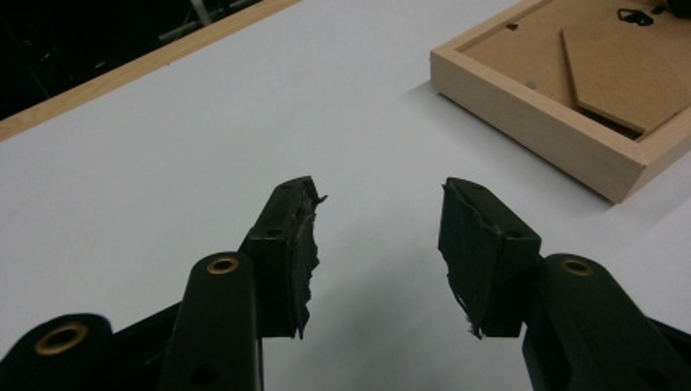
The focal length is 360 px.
The real-world distance between point (370, 85) and point (341, 372) is approximately 183 mm.
The real-world distance between point (483, 183) and point (70, 171) is approximately 278 mm.
The real-world distance between point (613, 375) and point (550, 237) is approximately 119 mm.
Seen from the camera, point (70, 171) lies at a depth of 253 mm.
From the lens, point (215, 153) is about 233 mm away.
From the viewpoint of this photo, point (370, 85) is 246 mm away.
The camera sees point (550, 237) at a depth of 154 mm.
